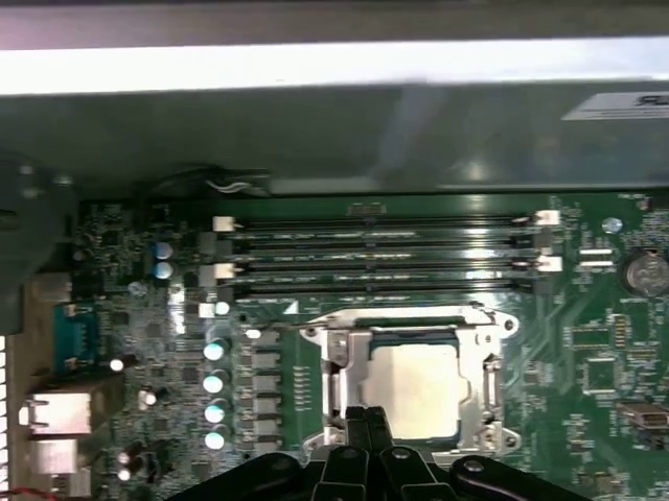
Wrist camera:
<question>Determine the distance from point column 479, row 175 to the green board at column 584, row 344. (in m)</question>
<answer>0.102m</answer>
<question>Determine the distance from point column 574, row 227 to point column 632, row 271. (in m)</question>
<answer>0.033m</answer>
<question>Determine the distance from point column 160, row 346 to point column 136, row 275. (in m)</question>
<answer>0.036m</answer>
<question>Determine the distance from point column 650, row 253 to point column 315, row 197. (in m)</question>
<answer>0.160m</answer>
